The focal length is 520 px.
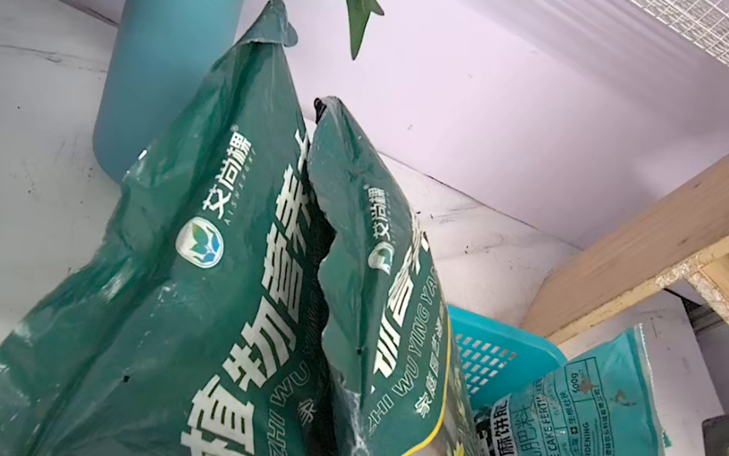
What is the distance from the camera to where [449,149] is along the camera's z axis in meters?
0.719

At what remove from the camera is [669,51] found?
64.1 cm

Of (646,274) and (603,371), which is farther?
(646,274)

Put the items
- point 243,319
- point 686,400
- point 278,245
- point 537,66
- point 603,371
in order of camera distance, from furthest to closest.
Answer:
point 686,400 → point 537,66 → point 603,371 → point 278,245 → point 243,319

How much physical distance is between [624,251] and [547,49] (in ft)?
0.728

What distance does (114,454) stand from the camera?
14.2 centimetres

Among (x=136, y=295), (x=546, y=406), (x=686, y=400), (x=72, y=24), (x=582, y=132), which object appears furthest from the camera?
(x=686, y=400)

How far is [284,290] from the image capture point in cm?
22.4

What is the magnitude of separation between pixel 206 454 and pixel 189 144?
0.109 metres

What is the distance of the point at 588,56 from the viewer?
0.638 meters

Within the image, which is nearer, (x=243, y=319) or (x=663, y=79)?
(x=243, y=319)

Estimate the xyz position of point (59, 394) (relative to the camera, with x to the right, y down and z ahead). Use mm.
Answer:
(-91, 46, 139)

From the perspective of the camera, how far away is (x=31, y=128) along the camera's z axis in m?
0.450

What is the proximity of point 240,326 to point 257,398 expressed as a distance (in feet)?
0.090

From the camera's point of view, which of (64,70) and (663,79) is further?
(663,79)

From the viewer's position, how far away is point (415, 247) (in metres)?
0.245

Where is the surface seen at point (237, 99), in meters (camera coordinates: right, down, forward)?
(-0.054, -0.049, 0.217)

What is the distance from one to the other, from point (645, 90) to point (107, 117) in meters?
0.589

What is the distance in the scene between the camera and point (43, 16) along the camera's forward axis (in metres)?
0.532

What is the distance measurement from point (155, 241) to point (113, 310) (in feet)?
0.095

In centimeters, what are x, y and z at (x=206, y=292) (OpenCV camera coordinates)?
(-5.8, 2.2, 18.4)

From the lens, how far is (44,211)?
0.413 m

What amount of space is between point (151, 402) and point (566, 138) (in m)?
0.657
